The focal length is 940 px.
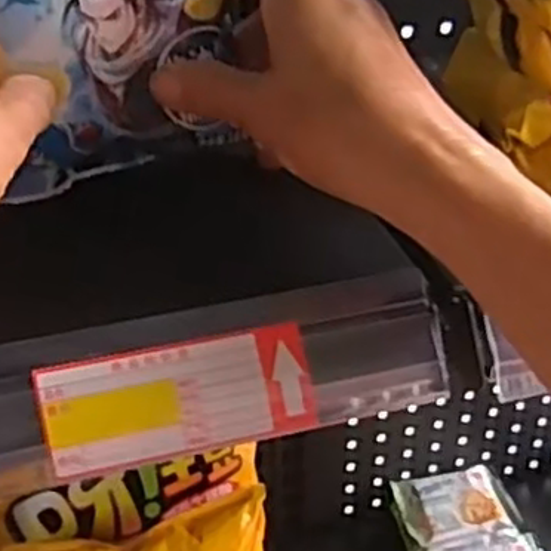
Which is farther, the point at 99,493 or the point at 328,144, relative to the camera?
the point at 99,493

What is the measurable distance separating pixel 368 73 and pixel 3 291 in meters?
0.251

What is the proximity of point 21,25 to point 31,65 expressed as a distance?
1.5 centimetres

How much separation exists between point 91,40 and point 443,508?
492 mm

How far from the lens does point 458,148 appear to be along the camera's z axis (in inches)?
12.37

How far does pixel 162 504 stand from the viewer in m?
0.587

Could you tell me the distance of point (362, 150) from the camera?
1.069 ft

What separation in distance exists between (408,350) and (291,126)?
0.308ft

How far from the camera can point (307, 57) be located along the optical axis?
341 mm

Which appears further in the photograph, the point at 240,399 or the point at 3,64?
the point at 3,64

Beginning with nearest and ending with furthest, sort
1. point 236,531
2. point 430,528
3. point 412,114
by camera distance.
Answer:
point 412,114 < point 236,531 < point 430,528

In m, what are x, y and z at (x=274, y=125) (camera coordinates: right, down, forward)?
(0.000, -0.054, 0.347)

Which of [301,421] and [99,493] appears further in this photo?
[99,493]

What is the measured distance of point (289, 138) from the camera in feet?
1.124

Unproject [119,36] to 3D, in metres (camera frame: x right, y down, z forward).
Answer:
(-0.063, -0.096, 0.391)

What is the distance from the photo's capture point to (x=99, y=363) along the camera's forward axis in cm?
32.4

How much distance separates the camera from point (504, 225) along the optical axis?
0.986 ft

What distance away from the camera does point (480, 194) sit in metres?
0.305

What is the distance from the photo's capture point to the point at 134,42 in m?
0.393

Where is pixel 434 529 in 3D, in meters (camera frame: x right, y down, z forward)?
(0.125, 0.199, 0.722)

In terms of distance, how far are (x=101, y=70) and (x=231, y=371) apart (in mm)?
143

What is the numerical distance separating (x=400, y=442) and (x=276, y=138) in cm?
44.7

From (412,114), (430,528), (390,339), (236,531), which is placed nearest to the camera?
(412,114)
